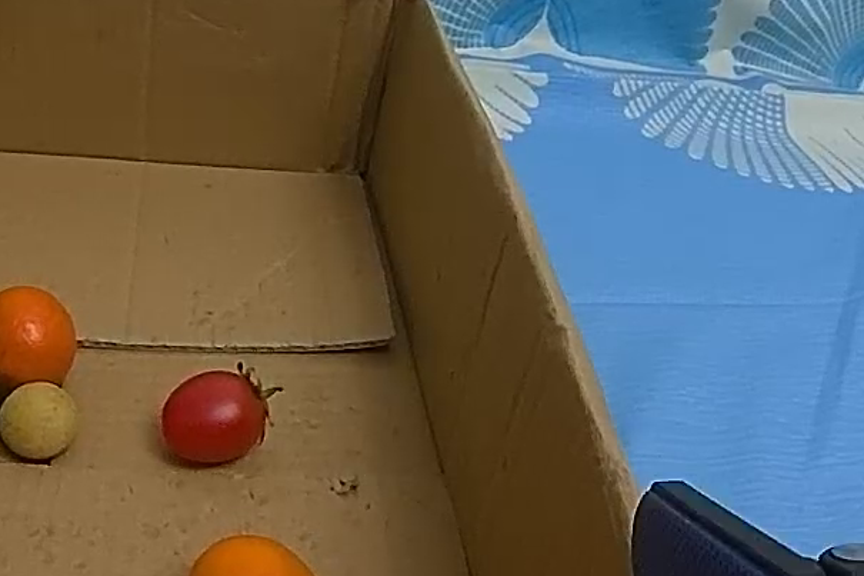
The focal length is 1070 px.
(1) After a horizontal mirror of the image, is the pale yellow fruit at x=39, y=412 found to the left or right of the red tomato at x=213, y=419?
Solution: right
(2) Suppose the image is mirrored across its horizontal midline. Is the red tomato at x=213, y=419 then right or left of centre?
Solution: left
